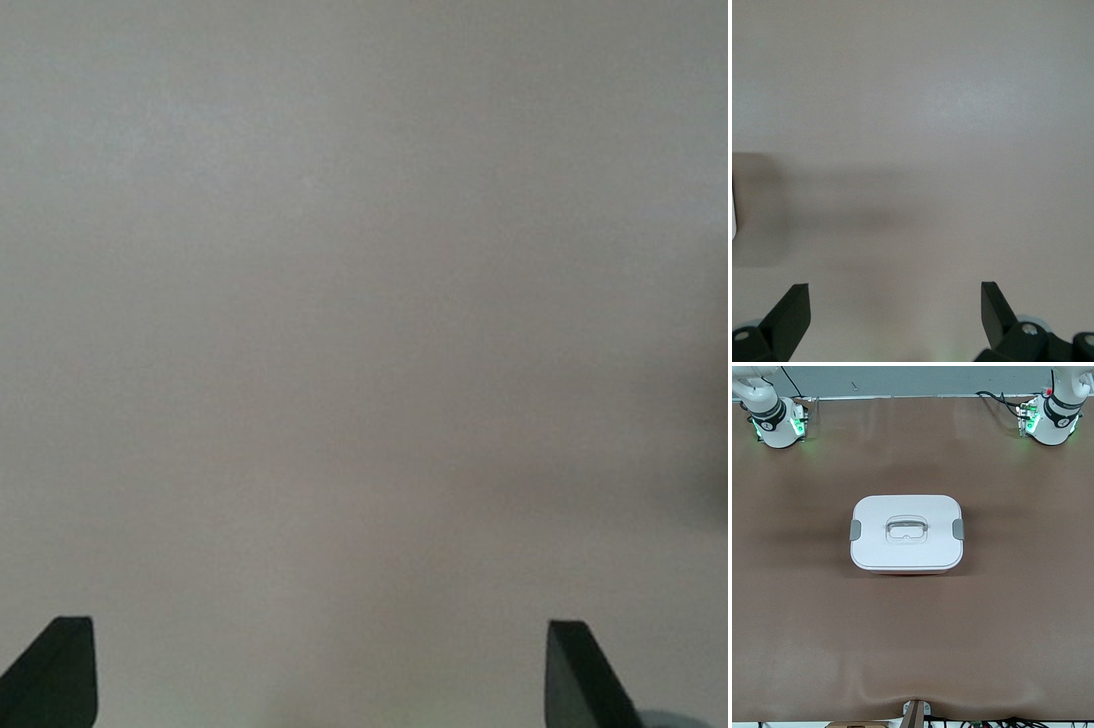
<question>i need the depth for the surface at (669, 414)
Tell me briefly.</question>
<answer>Somewhere near 633 millimeters.</answer>
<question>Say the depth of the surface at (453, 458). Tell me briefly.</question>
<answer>The depth is 652 millimeters.</answer>
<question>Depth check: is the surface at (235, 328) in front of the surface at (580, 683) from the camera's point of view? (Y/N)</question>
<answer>N</answer>
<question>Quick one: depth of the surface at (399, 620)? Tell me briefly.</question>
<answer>Depth: 679 millimeters.</answer>
